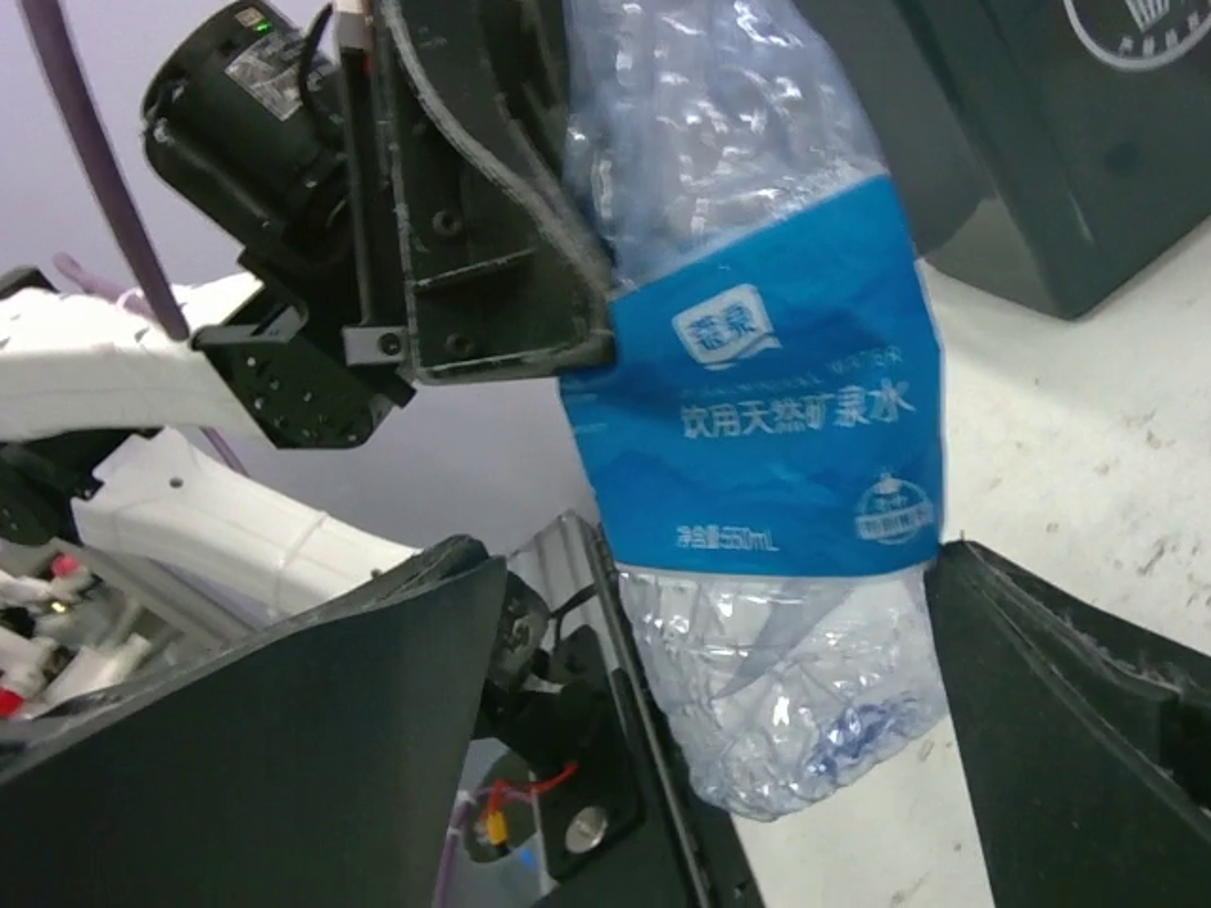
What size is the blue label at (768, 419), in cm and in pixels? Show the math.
Physical span ~ 6.0 cm
Edge pixels: (715, 254), (820, 576)
Apparent span = sqrt((820 - 715)**2 + (576 - 254)**2) = 339 px
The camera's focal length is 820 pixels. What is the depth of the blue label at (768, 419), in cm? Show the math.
Distance = focal length * physical span / apparent span = 820 * 6.0 / 339 = 14.5 cm
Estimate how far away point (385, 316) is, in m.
0.213
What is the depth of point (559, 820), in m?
0.512
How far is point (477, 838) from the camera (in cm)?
54.5
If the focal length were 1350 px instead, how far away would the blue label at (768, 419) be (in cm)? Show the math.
Distance = focal length * physical span / apparent span = 1350 * 6.0 / 339 = 23.9 cm
